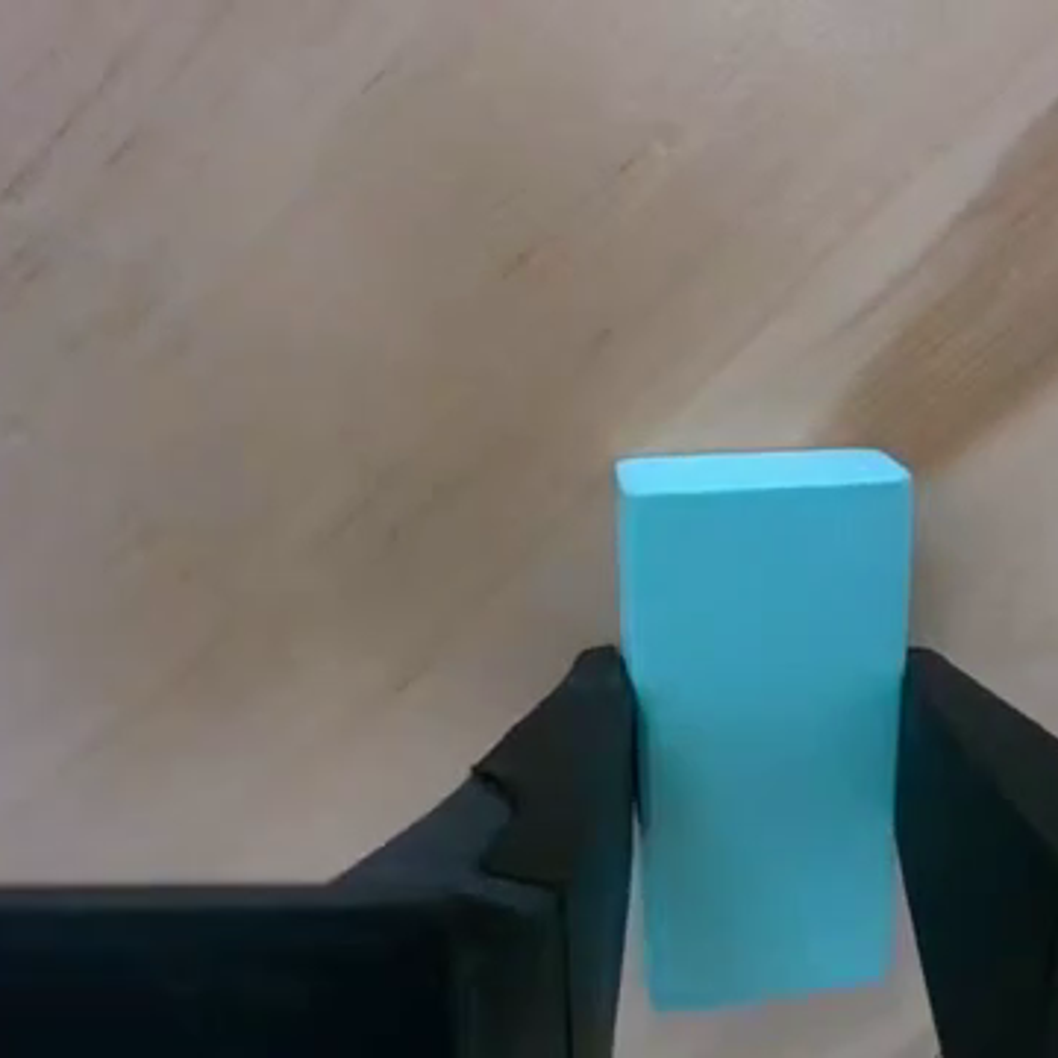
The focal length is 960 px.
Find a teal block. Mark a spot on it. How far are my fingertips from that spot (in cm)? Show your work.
Where the fingertips would meet: pixel (762, 704), depth ≈ 11.0 cm
Teal block: pixel (768, 530), depth ≈ 8.9 cm
Forward = object depth - fingertip depth = 8.9 - 11.0 = -2.1 cm
Right of the fingertips ≈ -0.1 cm
Down from the fingertips ≈ -2.0 cm
Total distance = √(forward² + right² + down²) = √((-2.1)² + (-0.1)² + (-2.0)²) = 2.9 cm
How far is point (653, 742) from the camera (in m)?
0.094
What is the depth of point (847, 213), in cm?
9.4
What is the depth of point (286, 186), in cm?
8.7
